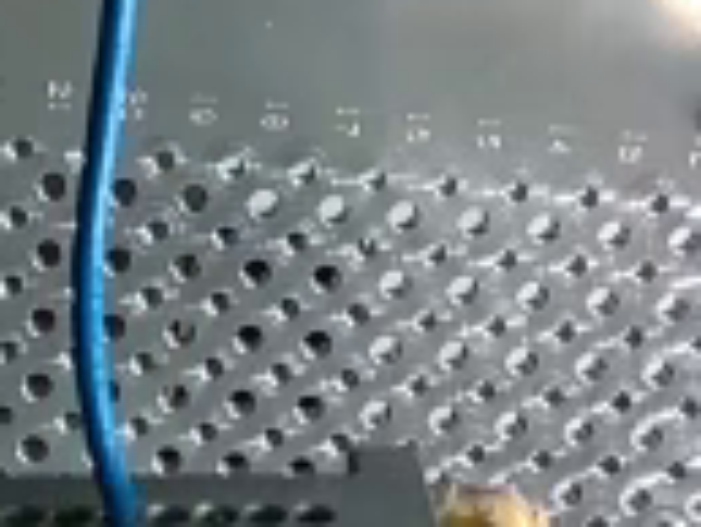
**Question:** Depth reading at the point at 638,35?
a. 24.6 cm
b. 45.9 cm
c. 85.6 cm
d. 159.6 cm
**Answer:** b

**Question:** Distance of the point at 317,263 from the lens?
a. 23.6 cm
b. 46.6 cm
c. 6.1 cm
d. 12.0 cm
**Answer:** b

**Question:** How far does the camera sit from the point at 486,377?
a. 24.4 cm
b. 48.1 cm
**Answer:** b

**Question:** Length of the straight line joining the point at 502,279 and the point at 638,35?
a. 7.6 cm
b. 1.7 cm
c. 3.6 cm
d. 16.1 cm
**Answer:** a

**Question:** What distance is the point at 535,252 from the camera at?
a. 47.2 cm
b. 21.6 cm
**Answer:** a

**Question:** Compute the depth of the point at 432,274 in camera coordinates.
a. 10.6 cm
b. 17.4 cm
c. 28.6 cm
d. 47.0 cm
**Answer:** d

